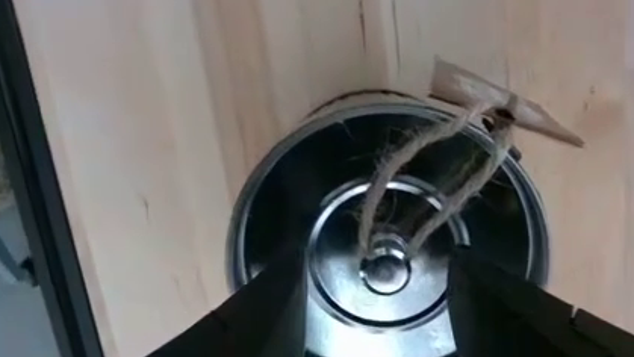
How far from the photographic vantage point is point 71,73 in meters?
0.199

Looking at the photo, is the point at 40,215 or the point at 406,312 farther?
the point at 40,215

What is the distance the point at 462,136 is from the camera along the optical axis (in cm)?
12.4

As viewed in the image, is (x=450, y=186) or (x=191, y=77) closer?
(x=450, y=186)

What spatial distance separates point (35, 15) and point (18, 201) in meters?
0.079

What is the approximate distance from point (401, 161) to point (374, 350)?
0.052 meters

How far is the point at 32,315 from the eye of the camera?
3.744ft

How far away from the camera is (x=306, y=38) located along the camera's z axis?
189 millimetres

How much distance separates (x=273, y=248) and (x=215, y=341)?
6.8cm

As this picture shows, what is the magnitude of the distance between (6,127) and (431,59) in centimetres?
17.5

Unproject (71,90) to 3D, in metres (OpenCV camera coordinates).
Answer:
(-0.097, -0.035, 0.200)

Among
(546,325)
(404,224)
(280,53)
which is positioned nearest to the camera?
(546,325)

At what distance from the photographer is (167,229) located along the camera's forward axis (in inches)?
8.26

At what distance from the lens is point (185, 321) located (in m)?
0.220

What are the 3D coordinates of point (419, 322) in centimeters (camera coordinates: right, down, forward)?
(2.8, 3.9, 13.1)

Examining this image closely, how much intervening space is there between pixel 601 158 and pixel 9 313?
4.254ft

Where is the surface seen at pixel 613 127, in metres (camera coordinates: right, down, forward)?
(0.115, -0.020, 0.186)

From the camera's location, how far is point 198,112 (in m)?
0.198

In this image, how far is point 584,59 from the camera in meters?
0.182

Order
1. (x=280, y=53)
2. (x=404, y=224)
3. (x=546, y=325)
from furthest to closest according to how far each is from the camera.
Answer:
(x=280, y=53)
(x=404, y=224)
(x=546, y=325)

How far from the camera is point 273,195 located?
130 millimetres

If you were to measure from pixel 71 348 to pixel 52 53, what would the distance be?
0.132 meters
